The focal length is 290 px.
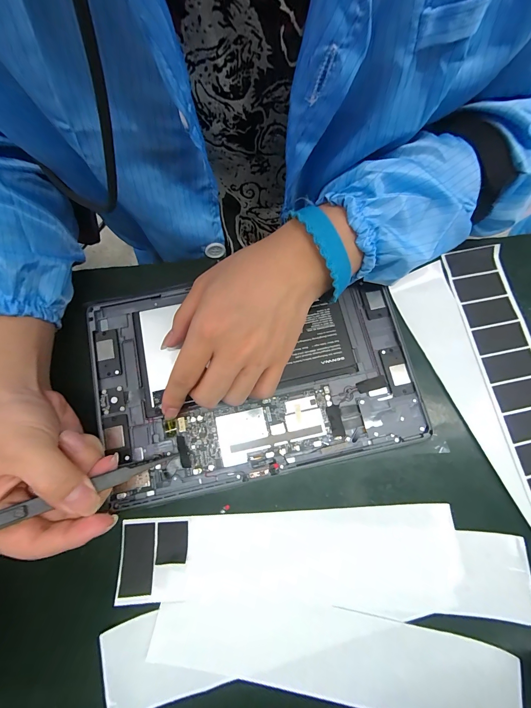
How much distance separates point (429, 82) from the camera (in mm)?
158

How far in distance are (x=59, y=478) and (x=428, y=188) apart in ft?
0.954

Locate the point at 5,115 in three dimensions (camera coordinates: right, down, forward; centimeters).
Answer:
(-16.9, -15.5, 18.7)

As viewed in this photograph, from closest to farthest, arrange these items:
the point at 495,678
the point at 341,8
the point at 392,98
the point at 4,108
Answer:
the point at 341,8, the point at 392,98, the point at 4,108, the point at 495,678

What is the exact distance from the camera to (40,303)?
0.763 ft

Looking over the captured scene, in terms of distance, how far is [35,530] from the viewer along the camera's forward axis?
169 mm

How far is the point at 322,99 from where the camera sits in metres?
0.164

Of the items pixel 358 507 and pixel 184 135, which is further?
pixel 358 507

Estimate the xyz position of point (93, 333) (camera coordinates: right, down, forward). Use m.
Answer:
(-0.145, -0.017, 0.242)

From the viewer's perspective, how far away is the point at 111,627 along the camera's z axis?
0.215 meters

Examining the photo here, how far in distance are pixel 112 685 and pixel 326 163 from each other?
0.405 m

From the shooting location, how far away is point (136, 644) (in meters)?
0.213

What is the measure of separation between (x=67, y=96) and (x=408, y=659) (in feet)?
1.427

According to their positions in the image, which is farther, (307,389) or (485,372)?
(485,372)

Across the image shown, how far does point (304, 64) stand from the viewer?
0.154 meters

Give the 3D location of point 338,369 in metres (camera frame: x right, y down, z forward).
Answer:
(0.061, 0.013, 0.239)

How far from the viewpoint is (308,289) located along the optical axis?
20.0 centimetres

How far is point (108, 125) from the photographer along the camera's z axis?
5.37 inches

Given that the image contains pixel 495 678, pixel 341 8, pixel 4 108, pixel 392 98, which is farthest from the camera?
pixel 495 678

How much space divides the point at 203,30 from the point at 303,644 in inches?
15.84

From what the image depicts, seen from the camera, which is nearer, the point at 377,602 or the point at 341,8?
the point at 341,8

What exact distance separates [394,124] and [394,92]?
0.017m

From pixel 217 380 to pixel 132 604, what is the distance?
190 millimetres
